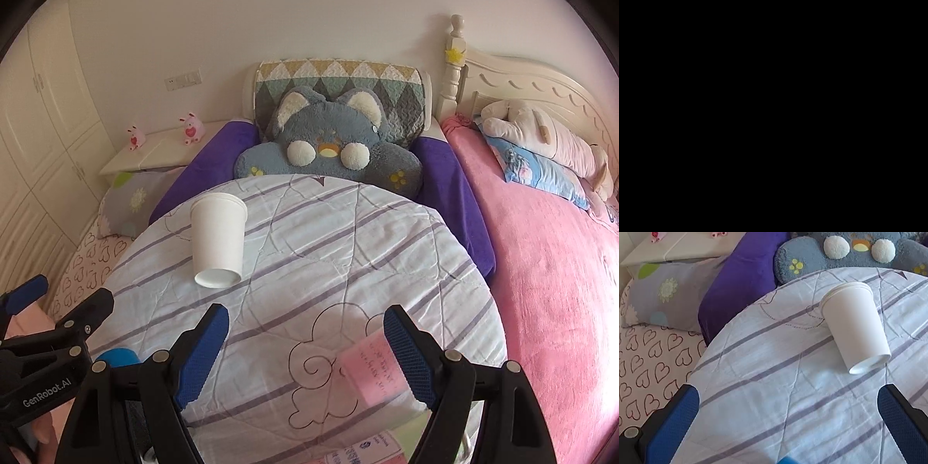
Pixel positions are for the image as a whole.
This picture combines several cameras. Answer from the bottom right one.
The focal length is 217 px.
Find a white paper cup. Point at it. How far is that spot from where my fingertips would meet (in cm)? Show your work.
Where the fingertips would meet: at (786, 380), depth ≈ 13.1 cm
White paper cup: at (854, 328), depth ≈ 23.1 cm
Forward = object depth - fingertip depth = 23.1 - 13.1 = 10.0 cm
Right of the fingertips ≈ 7.5 cm
Down from the fingertips ≈ -3.0 cm
Total distance = √(forward² + right² + down²) = √(10.0² + 7.5² + (-3.0)²) = 12.9 cm
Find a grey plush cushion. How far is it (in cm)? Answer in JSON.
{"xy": [856, 247], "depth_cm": 73.7}
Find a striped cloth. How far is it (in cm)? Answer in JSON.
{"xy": [777, 401], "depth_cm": 23.8}
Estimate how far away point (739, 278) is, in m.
0.624
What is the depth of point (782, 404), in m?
0.236
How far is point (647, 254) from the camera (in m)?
1.103
